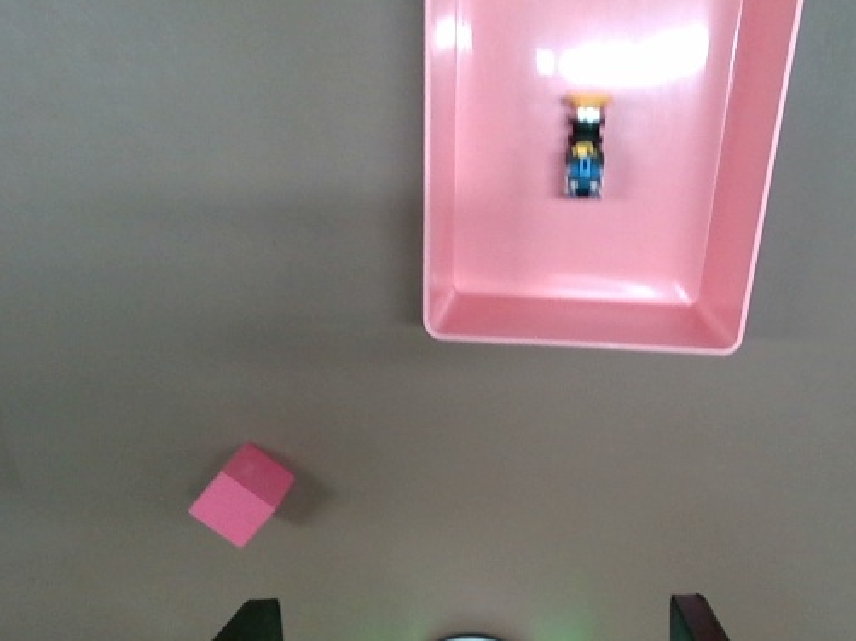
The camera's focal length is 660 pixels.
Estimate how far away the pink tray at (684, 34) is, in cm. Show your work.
Physical span ≈ 24.5 cm
Edge pixels: (425, 154), (773, 154)
Span in pixels = 773 - 425 = 348 px
Depth = focal length × physical span / span in pixels = 660 × 24.5 / 348 = 46.5 cm
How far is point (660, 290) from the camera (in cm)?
59.0
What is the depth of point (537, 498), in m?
0.67
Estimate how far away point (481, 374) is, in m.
0.62
